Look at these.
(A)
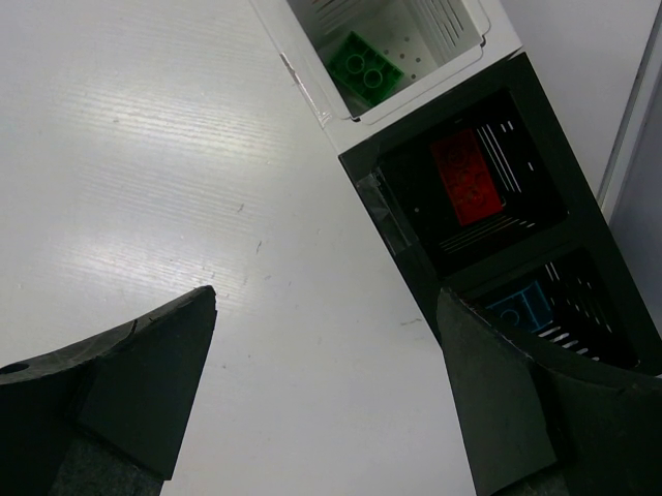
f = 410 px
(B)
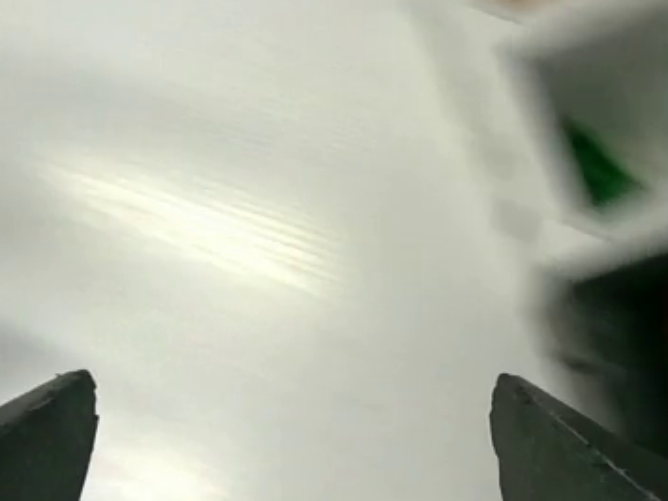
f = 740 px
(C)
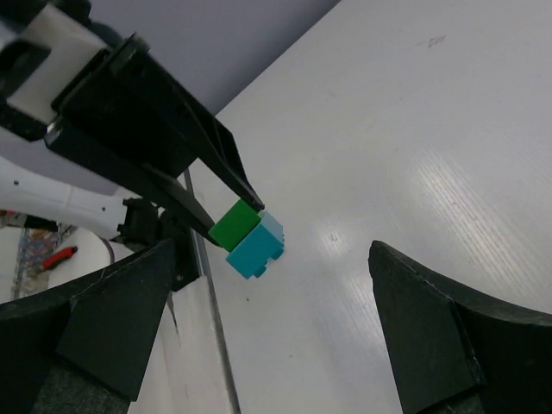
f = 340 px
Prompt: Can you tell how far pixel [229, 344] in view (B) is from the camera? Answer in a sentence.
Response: Its depth is about 42.5 centimeters.

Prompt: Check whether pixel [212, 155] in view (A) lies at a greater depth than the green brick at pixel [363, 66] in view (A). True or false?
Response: true

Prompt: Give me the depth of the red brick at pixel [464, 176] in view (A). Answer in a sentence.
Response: It's 29.4 centimeters away.

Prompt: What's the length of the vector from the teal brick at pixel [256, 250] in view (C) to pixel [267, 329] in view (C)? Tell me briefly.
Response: roughly 34.3 centimeters

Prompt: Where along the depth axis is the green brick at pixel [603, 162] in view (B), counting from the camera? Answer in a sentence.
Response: I'd say 35.8 centimeters.

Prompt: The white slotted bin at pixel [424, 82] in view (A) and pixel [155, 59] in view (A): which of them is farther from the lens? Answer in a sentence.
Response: Pixel [155, 59] in view (A) is further away.

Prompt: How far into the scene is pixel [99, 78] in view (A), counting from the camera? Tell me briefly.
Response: Around 34.8 centimeters.

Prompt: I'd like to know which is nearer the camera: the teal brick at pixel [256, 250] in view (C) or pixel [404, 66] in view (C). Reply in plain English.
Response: The teal brick at pixel [256, 250] in view (C), by the look of it.

